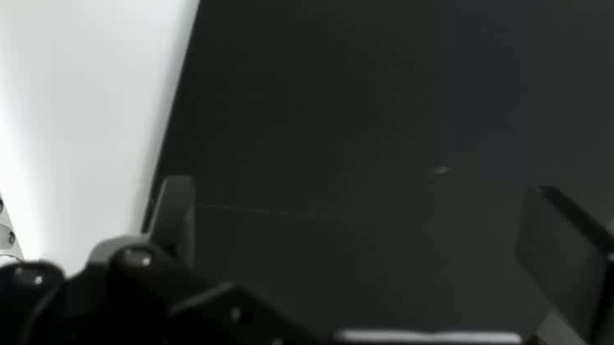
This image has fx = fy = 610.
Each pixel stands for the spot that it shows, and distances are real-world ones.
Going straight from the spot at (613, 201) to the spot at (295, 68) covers 50.9 centimetres.
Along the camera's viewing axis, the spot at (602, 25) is 69.6 centimetres out.
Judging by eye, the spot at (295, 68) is 62.0 centimetres from the camera.
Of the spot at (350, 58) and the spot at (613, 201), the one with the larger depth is the spot at (613, 201).
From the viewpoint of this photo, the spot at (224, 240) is 72.3 centimetres away.
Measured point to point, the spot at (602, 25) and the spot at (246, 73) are 39.9 centimetres apart.
